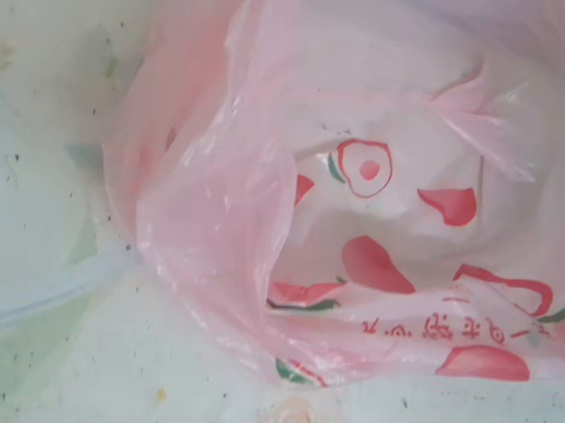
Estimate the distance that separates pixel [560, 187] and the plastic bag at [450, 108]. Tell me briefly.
The distance separating pixel [560, 187] and the plastic bag at [450, 108] is roughly 3.7 inches.
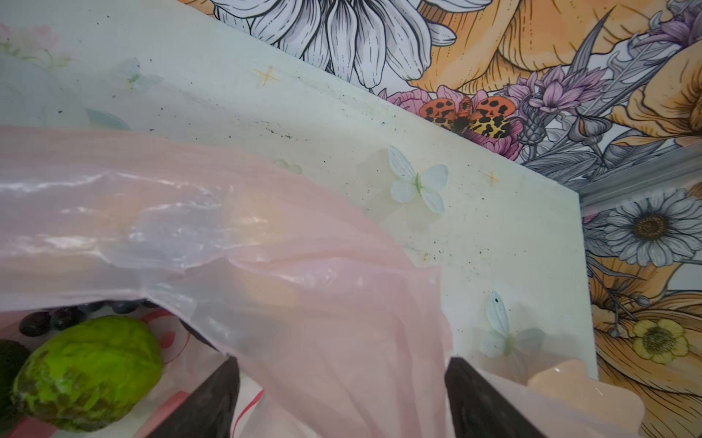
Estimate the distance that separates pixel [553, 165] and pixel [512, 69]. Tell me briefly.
The distance separating pixel [553, 165] and pixel [512, 69] is roughly 9.0 inches.
